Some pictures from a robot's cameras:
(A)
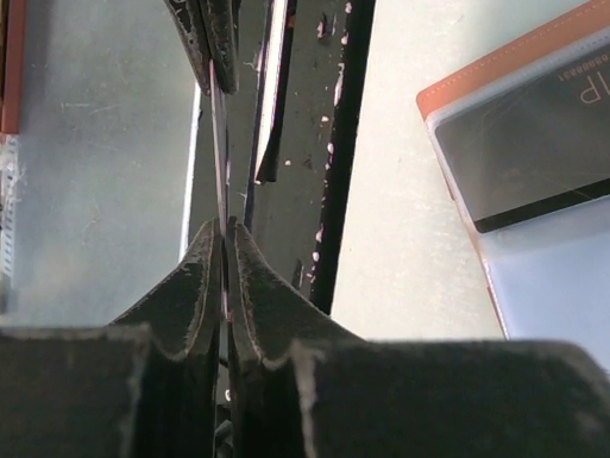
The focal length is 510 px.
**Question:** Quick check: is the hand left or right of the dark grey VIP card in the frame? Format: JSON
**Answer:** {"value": "left"}

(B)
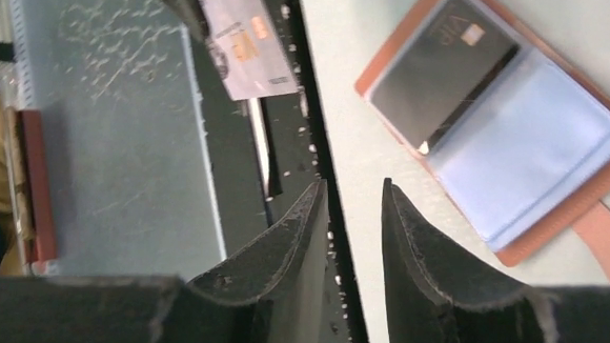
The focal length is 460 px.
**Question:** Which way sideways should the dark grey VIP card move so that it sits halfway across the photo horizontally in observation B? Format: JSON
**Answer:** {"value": "left"}

